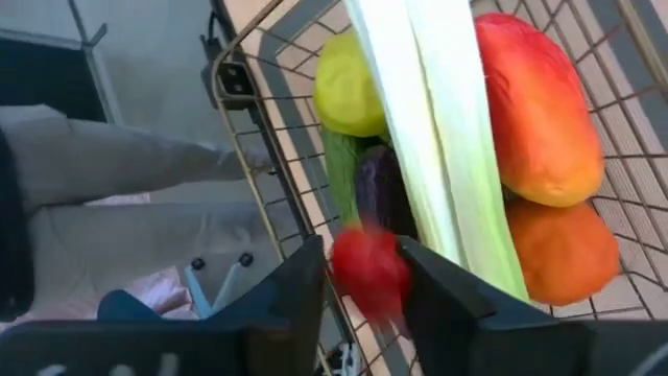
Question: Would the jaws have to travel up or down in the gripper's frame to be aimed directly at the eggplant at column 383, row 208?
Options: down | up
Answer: down

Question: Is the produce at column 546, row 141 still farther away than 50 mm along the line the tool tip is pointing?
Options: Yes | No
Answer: Yes

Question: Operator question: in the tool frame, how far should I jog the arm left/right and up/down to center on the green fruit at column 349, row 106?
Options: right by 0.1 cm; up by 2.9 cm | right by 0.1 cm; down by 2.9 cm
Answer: right by 0.1 cm; up by 2.9 cm

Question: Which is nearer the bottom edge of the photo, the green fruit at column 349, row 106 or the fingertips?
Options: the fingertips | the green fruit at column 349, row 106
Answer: the fingertips

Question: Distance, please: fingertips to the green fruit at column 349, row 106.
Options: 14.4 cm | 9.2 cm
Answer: 14.4 cm

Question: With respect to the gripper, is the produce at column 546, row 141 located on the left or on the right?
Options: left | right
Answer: right

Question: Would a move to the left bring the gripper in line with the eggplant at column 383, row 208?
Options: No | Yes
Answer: No

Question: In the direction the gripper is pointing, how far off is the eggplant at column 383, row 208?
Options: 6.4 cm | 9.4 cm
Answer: 9.4 cm

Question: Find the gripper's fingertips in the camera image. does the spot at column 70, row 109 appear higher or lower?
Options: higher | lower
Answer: higher

